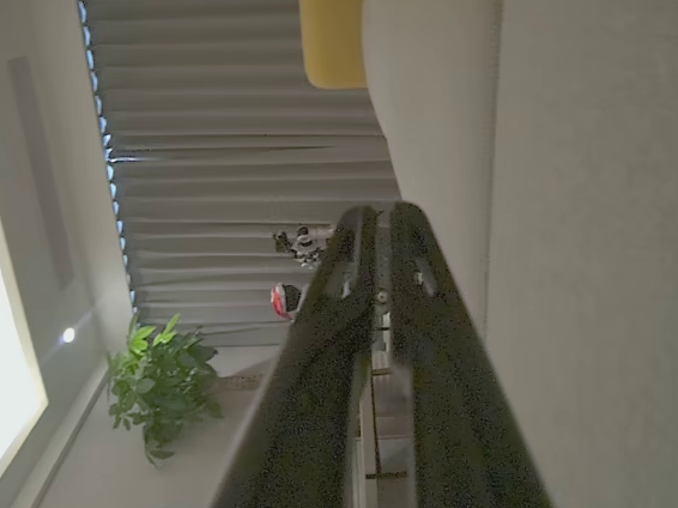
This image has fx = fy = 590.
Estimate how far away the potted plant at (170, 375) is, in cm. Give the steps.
Actual size ~ 72.2 cm
Endpoints: (115, 427), (204, 345)
Size in the image = sqrt((204 - 115)**2 + (427 - 345)**2) = 121 px
Distance from the camera = focal length * actual size / size in the image = 590 * 72.2 / 121 = 352.0 cm
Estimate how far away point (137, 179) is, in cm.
402.1
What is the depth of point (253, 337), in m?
4.441
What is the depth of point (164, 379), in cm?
348.1
